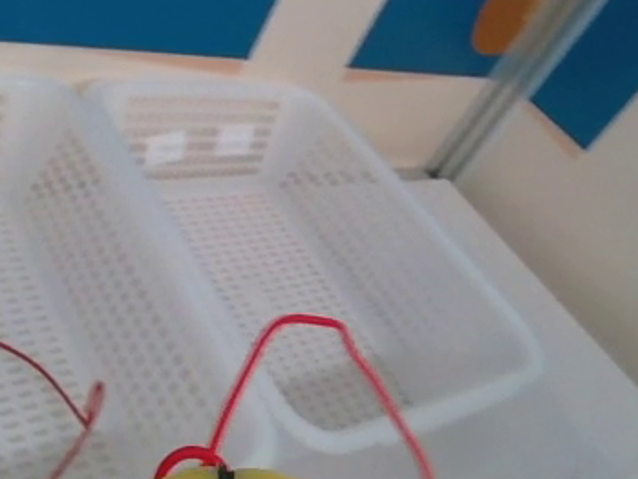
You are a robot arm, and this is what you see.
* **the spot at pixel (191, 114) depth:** 24.6 inches
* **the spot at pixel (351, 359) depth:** 24.0 inches
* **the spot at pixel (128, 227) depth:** 18.1 inches
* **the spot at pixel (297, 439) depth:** 15.5 inches
